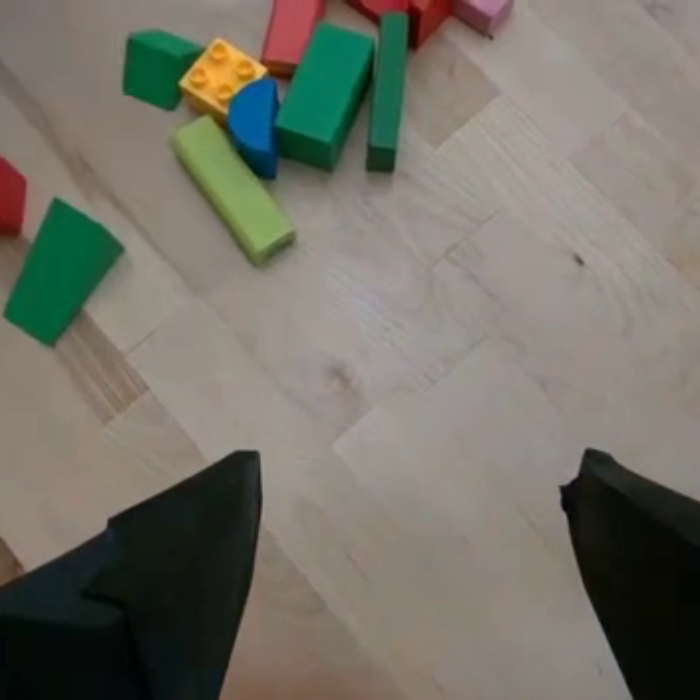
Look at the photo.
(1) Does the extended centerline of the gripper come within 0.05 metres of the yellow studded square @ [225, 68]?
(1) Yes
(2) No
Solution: (2)
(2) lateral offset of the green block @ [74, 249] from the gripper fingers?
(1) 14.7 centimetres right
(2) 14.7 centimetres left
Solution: (2)
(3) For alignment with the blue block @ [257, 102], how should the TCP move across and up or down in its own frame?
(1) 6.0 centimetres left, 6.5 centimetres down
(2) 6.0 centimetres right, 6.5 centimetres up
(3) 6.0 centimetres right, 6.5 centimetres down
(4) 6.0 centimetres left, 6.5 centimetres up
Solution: (4)
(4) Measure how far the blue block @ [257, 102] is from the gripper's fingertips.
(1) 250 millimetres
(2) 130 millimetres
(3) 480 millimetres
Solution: (1)
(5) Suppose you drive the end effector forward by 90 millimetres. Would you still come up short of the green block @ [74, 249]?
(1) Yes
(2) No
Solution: (1)
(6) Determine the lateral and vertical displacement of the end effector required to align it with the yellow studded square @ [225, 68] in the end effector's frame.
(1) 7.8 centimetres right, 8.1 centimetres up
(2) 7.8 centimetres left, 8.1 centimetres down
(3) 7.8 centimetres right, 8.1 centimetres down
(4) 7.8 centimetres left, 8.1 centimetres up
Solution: (4)
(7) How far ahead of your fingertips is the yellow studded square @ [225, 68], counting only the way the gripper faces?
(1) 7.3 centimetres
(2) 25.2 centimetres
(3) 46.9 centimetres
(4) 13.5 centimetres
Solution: (2)
